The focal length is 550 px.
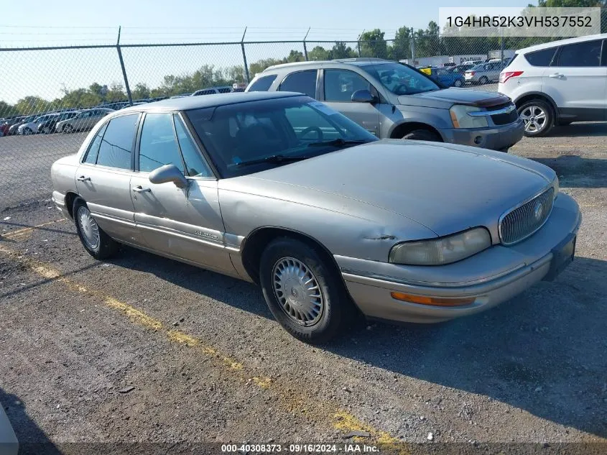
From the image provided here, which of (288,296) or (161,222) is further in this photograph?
(161,222)

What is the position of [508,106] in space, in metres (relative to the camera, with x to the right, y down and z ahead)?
(2.89, -1.70, 7.75)

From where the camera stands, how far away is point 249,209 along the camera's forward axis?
3637mm

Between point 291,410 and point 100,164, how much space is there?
325 cm

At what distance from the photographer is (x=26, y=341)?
426cm

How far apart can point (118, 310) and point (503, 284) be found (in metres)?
3.12

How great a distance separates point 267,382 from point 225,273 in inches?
42.5

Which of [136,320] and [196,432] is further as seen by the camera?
[136,320]

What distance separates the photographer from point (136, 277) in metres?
5.30

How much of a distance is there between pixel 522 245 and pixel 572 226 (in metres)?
0.63

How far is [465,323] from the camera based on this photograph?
3.74 metres

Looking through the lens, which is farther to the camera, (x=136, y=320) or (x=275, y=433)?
(x=136, y=320)

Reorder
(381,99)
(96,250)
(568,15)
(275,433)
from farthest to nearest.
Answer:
(568,15) > (381,99) > (96,250) > (275,433)

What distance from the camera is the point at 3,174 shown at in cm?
1408

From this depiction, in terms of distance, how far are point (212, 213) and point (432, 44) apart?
73.8ft

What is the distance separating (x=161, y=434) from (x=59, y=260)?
3707 millimetres

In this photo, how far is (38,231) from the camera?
7.47 meters

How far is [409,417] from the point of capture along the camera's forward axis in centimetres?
288

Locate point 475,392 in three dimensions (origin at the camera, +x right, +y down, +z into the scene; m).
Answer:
(0.94, 0.90, 3.02)

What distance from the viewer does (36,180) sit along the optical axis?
12.4 m

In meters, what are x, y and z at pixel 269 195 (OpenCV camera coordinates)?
(-0.22, -0.20, 3.56)

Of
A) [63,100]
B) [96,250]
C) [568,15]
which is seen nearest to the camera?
[96,250]

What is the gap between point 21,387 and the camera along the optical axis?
362 centimetres
